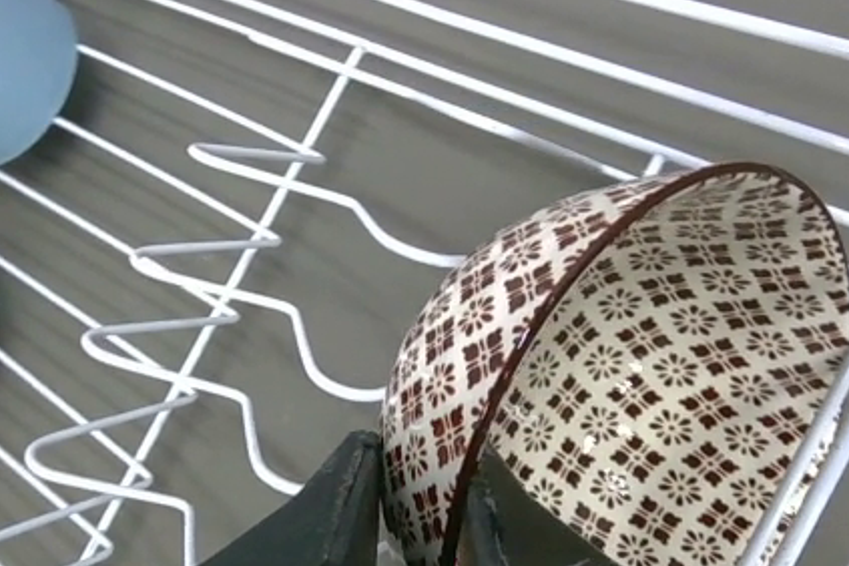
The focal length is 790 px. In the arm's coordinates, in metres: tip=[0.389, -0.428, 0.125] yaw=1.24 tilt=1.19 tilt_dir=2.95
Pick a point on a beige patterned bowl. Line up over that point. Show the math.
Beige patterned bowl: at (645, 340)
Where the gripper would land: (529, 501)
Error right in the picture ~ 0.040 m
Error up in the picture ~ 0.031 m
Picture right, in the arm's axes = (cos(yaw), sin(yaw)) = (cos(1.24), sin(1.24)) = (0.325, 0.946)
Picture up, in the arm's axes = (-sin(yaw), cos(yaw)) = (-0.946, 0.325)
Move = error right * picture right + error up * picture up = 0.040 * (0.325, 0.946) + 0.031 * (-0.946, 0.325) = (-0.016, 0.048) m
Goal = tip + move = (0.389, -0.428) + (-0.016, 0.048) = (0.373, -0.380) m
Distance to move = sqrt((-0.016)**2 + 0.048**2) = 0.051 m
Lined up already (within 0.02 m)? 0.051 >= 0.02, so no
